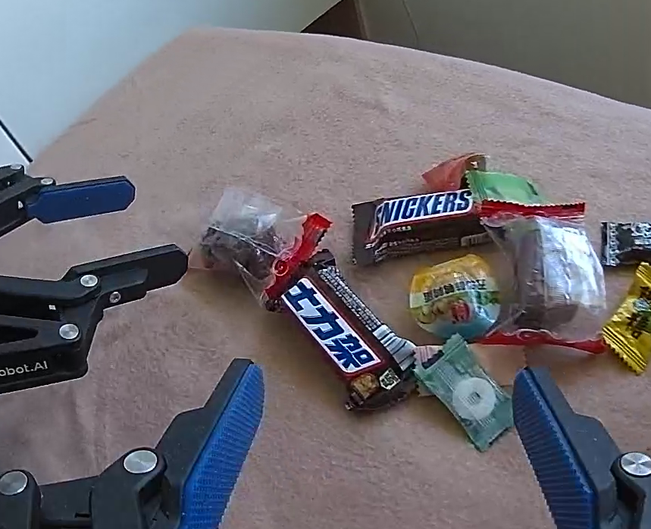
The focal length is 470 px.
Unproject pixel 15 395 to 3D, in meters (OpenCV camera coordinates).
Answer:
(-0.205, 0.085, 0.247)

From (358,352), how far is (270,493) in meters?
0.074

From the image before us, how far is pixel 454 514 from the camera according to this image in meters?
0.160

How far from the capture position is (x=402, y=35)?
763 mm

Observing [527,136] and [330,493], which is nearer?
[330,493]

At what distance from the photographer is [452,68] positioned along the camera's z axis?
12.22 inches

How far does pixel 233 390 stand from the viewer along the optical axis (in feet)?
0.334

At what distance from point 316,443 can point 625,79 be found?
68.0 cm

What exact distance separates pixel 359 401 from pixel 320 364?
0.029 metres

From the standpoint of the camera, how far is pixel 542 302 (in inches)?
6.64

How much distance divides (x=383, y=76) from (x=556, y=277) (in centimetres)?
21.7

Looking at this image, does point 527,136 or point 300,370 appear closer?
point 300,370

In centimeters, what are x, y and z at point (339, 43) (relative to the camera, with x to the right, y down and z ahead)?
(0.8, -18.7, 36.4)

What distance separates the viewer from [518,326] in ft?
0.566

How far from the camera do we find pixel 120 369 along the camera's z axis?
23.8 cm

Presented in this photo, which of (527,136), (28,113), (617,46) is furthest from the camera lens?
(617,46)

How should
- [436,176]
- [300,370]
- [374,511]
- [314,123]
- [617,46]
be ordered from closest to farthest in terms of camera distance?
[374,511]
[300,370]
[436,176]
[314,123]
[617,46]

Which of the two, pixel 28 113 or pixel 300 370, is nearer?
pixel 300 370

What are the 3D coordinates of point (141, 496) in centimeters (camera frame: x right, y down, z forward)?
(-3.3, 4.0, 6.9)

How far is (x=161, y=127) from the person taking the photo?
0.364 m

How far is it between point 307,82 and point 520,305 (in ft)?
0.812

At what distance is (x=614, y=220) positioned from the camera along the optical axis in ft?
0.694

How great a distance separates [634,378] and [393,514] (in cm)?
11.8
